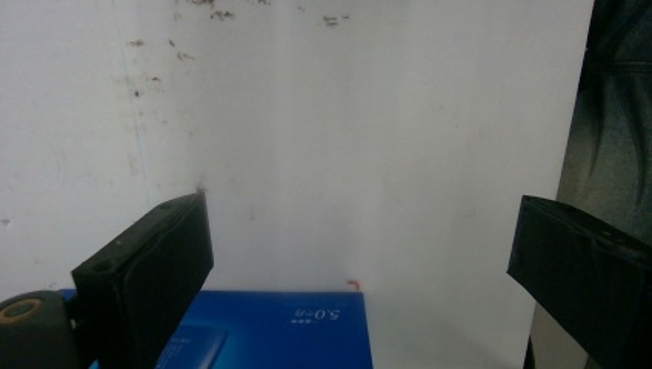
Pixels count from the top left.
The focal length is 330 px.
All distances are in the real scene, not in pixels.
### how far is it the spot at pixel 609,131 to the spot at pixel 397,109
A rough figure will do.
Approximately 11 in.

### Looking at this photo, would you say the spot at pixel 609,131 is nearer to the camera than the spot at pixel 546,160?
No.

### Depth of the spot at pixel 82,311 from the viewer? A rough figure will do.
Approximately 2 in.

